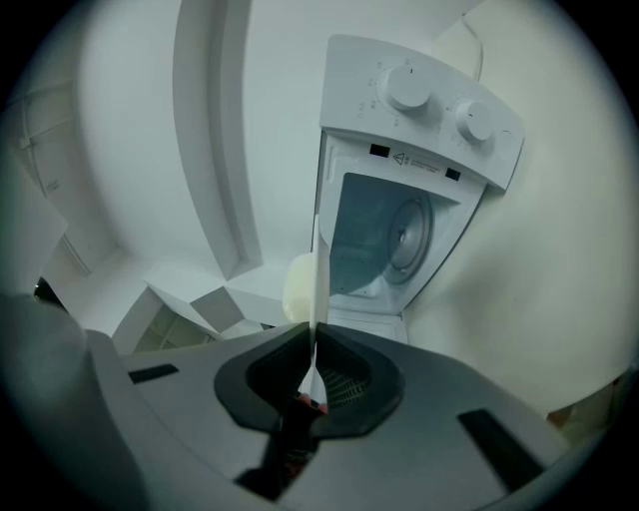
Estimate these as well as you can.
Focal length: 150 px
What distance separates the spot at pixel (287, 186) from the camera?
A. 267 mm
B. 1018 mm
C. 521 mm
C
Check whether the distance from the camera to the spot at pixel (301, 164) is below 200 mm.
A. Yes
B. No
B
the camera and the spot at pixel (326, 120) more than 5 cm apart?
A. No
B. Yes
B
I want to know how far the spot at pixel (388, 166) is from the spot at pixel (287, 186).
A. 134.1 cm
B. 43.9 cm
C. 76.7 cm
B
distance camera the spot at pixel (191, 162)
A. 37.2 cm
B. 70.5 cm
A
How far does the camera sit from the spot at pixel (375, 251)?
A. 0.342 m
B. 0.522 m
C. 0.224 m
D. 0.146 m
B
